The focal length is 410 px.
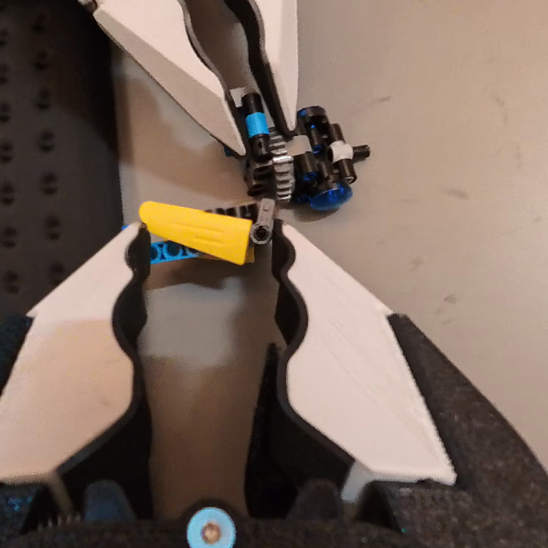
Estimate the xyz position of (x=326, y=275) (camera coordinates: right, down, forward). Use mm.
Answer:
(12, 0, 109)

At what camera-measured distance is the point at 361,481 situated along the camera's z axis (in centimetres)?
6.5

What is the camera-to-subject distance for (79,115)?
18.4 centimetres

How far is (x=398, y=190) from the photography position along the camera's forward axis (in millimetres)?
168

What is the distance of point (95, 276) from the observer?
99 mm

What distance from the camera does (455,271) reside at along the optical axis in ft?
0.53

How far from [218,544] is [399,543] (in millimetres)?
22

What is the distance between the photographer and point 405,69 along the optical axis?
17.2 centimetres

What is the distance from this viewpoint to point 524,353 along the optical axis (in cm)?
15.3

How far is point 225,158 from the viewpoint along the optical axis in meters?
0.18

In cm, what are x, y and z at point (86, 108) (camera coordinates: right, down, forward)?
(-9.1, -7.9, 18.6)

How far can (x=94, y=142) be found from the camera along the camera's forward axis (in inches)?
7.30

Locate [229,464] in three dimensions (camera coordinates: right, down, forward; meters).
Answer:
(-0.020, 0.078, 0.171)
